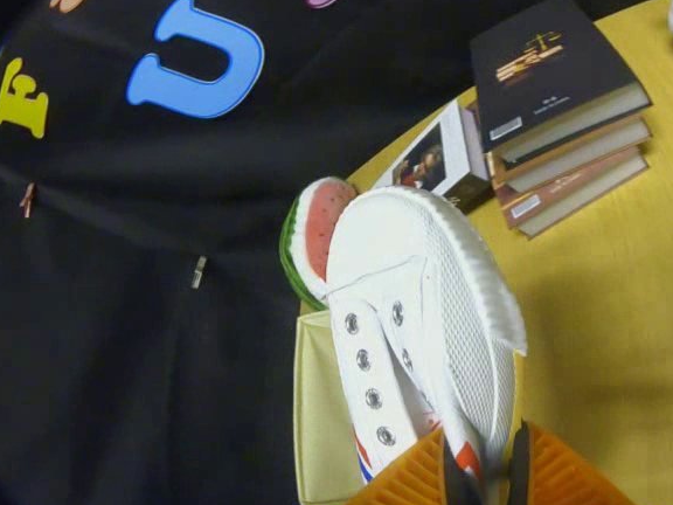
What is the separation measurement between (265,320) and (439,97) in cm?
95.8

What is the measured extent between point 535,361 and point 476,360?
0.29m

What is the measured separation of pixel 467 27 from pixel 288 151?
0.55 m

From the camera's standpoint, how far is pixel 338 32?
0.67 m

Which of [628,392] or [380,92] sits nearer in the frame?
[628,392]

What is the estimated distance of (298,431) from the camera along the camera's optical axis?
38.0 cm

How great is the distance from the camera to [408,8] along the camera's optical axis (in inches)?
23.60

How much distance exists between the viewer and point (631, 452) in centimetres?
21.3

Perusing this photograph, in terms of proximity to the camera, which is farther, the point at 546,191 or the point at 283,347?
the point at 283,347

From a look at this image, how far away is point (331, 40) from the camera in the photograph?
2.265 feet

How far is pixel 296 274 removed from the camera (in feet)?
2.32

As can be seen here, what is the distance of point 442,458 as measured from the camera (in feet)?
0.34

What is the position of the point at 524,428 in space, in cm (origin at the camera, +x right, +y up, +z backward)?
(6.1, -7.2, -10.9)

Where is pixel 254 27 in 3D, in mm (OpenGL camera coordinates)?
(-237, 530, -673)

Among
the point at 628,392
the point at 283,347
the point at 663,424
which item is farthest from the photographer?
the point at 283,347

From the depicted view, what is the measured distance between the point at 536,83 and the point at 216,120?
0.80 m

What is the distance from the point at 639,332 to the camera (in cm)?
25.1

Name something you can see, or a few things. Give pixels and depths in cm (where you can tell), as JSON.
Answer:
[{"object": "smaller box", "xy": [437, 159], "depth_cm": 50.0}, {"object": "watermelon-slice toy", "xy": [310, 235], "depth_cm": 71.2}, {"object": "pale cream storage box", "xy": [321, 416], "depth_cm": 39.9}, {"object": "shoe", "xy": [421, 334]}]
